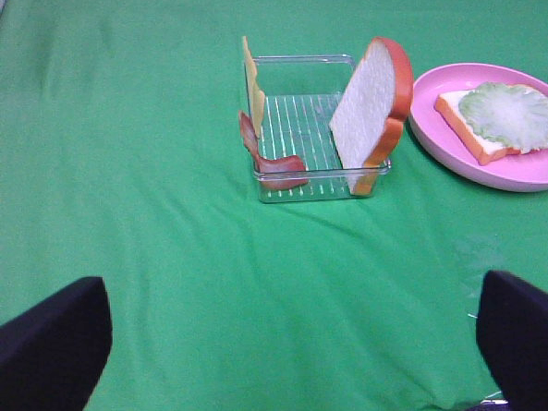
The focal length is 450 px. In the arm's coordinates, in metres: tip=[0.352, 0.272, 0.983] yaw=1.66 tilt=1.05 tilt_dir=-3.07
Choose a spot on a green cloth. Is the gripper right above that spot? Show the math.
Green cloth: pixel (312, 312)
Spot straight below the gripper: below the image
Gap right in the image ≈ 0.032 m
Gap up in the image ≈ 0.111 m
Image right, in the arm's axes = (cos(yaw), sin(yaw)) = (cos(1.66), sin(1.66)) = (-0.089, 0.996)
Image up, in the arm's axes = (-sin(yaw), cos(yaw)) = (-0.996, -0.089)
Move = gap right · image right + gap up · image up = 0.032 · (-0.089, 0.996) + 0.111 · (-0.996, -0.089) = (-0.113, 0.022) m
Target = tip + move = (0.352, 0.272) + (-0.113, 0.022) = (0.239, 0.294) m
Length of the move = √((-0.113)² + 0.022²) = 0.115 m
Lined up (within 0.02 m)? 0.115 ≥ 0.02, so no
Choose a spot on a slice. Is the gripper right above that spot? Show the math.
Slice: pixel (366, 125)
Spot straight below the gripper: below the image
Gap right in the image ≈ 0.082 m
Gap up in the image ≈ 0.274 m
Image right, in the arm's axes = (cos(yaw), sin(yaw)) = (cos(1.66), sin(1.66)) = (-0.089, 0.996)
Image up, in the arm's axes = (-sin(yaw), cos(yaw)) = (-0.996, -0.089)
Move = gap right · image right + gap up · image up = 0.082 · (-0.089, 0.996) + 0.274 · (-0.996, -0.089) = (-0.280, 0.057) m
Target = tip + move = (0.352, 0.272) + (-0.280, 0.057) = (0.072, 0.329) m
Length of the move = √((-0.280)² + 0.057²) = 0.286 m
Lined up (within 0.02 m)? 0.286 ≥ 0.02, so no
